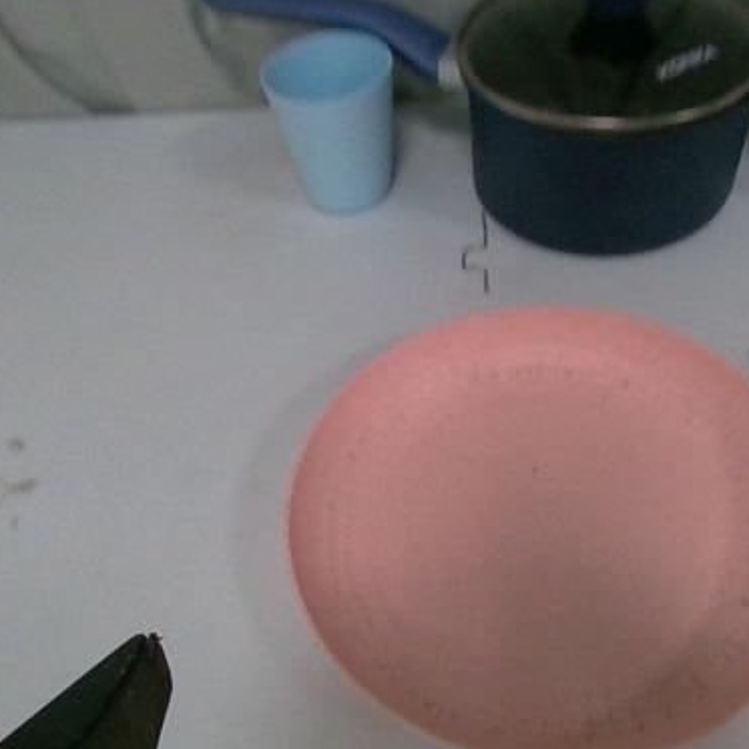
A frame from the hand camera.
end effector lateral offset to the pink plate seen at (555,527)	Right: 0.06 metres
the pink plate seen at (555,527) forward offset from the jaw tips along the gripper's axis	0.23 metres
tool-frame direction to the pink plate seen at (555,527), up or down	Down
